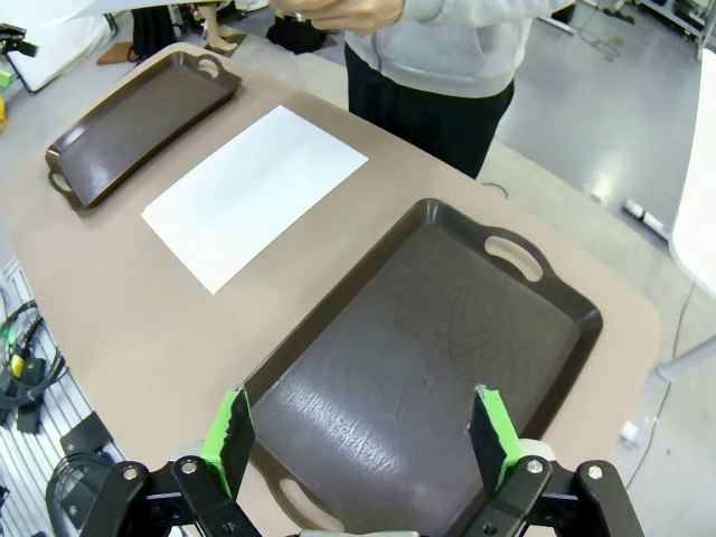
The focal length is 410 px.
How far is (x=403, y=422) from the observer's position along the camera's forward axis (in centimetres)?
41.8

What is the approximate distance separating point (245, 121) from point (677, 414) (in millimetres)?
1778

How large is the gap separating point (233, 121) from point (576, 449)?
0.72 meters

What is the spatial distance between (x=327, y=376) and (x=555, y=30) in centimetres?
319.0

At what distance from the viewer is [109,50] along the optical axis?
2500 millimetres

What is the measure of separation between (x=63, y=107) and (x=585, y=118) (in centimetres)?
357.2

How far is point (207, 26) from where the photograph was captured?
2.08 m

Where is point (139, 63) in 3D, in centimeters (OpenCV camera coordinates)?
(-165.0, -160.9, 238.4)

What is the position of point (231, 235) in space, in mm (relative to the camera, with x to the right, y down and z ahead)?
(-181, -61, 543)

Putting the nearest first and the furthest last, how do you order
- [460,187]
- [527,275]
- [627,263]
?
[527,275]
[460,187]
[627,263]

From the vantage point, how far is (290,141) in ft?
2.04

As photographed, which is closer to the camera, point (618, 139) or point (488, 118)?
point (488, 118)

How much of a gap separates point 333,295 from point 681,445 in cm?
161.2

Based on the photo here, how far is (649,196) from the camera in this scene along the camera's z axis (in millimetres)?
1689

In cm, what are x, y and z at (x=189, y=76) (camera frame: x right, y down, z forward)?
(-36.5, -43.2, 73.2)

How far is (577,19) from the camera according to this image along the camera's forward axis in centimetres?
253.9

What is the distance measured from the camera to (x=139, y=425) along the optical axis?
42.6cm

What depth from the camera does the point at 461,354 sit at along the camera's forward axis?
0.45 m

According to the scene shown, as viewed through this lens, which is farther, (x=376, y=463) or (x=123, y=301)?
(x=123, y=301)

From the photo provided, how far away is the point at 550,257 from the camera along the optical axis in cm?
50.7

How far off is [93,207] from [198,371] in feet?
1.24

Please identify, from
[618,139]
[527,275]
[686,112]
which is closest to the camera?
[527,275]

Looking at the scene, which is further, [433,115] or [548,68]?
[548,68]
